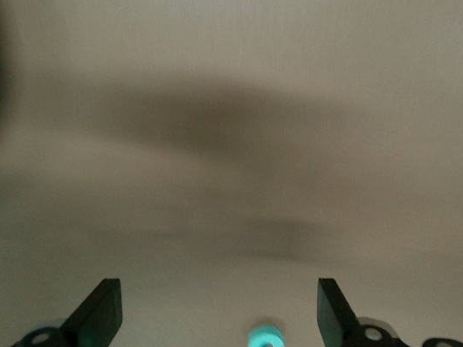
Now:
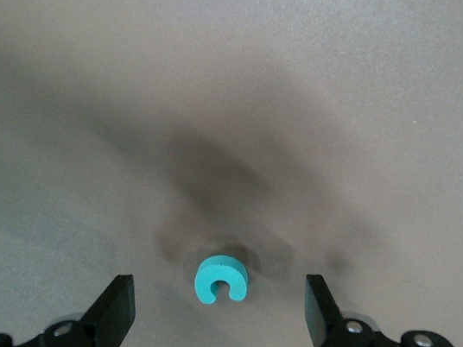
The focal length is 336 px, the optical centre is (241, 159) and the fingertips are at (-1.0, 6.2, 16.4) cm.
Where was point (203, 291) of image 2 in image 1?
out of view
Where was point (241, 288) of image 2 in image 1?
[280, 345]
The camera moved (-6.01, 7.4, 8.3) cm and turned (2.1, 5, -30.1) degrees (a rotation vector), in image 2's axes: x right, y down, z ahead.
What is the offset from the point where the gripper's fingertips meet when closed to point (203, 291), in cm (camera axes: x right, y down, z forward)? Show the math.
Same point in image 1: out of view, so can't triangulate
Depth ≈ 15.4 cm
Right of the camera = (x - centre x) × depth / focal length = (203 - 241) × 15.4 / 336 = -1.7 cm
Down from the camera = (y - centre y) × depth / focal length = (291 - 159) × 15.4 / 336 = 6.0 cm
From the fingertips = (right, down, depth) - fingertips = (-1.7, 6.0, 15.4) - (-1.0, 6.2, 16.4) = (-0.7, -0.2, -1.0) cm
Would the fingertips close on that exact spot? yes
